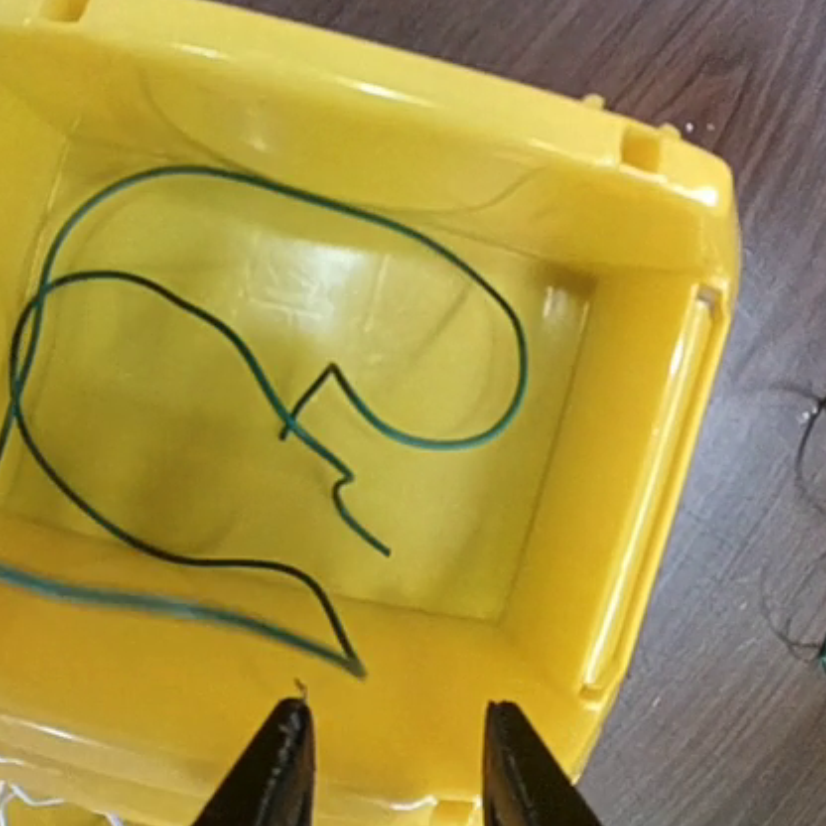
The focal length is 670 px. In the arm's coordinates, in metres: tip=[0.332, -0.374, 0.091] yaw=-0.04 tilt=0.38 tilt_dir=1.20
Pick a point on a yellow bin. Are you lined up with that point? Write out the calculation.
Yellow bin: pixel (12, 92)
Spot straight below the gripper: (359, 571)
Error right in the image ≈ -0.071 m
Error up in the image ≈ 0.108 m
Image right, in the arm's axes = (cos(yaw), sin(yaw)) = (cos(-0.04), sin(-0.04)) = (0.999, -0.040)
Image up, in the arm's axes = (-sin(yaw), cos(yaw)) = (0.040, 0.999)
Move = error right × image right + error up × image up = -0.071 × (0.999, -0.040) + 0.108 × (0.040, 0.999) = (-0.067, 0.111) m
Goal = tip + move = (0.332, -0.374) + (-0.067, 0.111) = (0.265, -0.263) m
Distance to move = √((-0.067)² + 0.111²) = 0.130 m
Lined up (within 0.02 m)? 0.130 ≥ 0.02, so no
